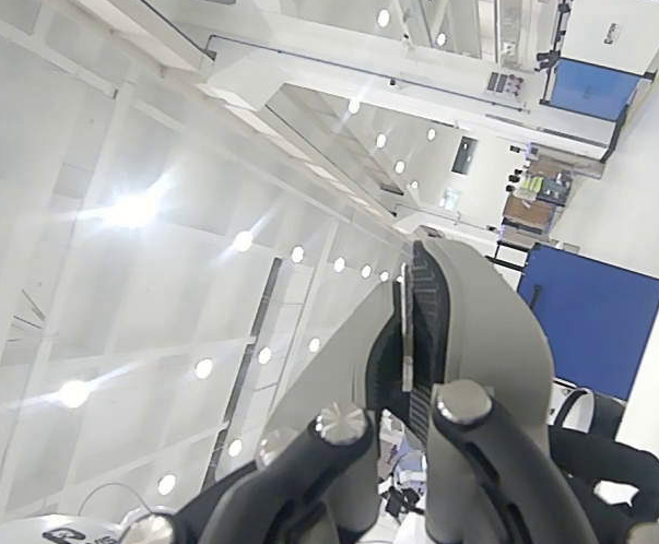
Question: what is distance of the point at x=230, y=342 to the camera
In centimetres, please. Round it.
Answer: 518 centimetres.

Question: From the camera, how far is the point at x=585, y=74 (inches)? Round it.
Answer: 161 inches.

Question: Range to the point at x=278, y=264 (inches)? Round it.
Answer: 218 inches.

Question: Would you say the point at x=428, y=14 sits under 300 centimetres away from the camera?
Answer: No.

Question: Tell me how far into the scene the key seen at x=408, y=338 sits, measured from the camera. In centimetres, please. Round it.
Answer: 12 centimetres.

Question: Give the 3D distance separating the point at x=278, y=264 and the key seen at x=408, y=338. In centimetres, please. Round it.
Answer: 546 centimetres.

